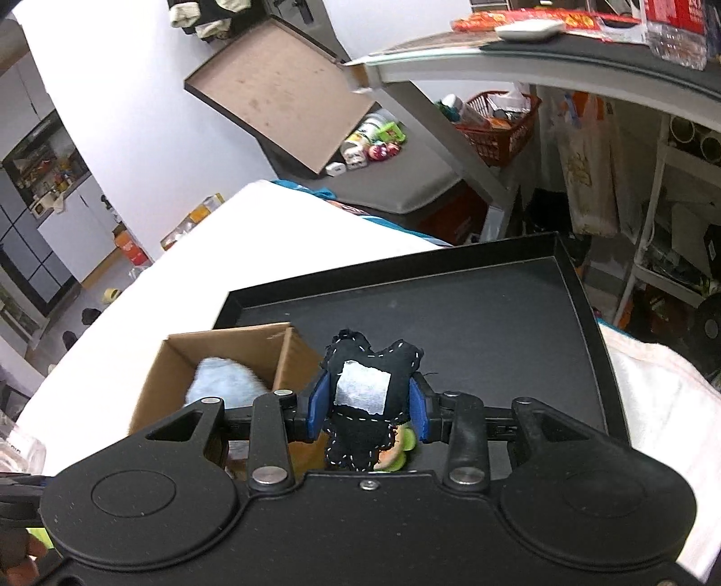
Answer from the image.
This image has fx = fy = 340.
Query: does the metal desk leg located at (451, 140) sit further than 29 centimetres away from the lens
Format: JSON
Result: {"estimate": true}
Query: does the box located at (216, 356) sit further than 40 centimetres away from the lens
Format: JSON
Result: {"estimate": false}
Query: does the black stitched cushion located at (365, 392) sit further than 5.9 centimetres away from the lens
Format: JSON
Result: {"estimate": true}
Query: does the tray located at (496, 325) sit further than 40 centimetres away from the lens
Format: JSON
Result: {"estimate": false}
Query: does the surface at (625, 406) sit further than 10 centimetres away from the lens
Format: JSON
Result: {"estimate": true}
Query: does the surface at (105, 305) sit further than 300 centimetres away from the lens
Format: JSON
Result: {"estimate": false}
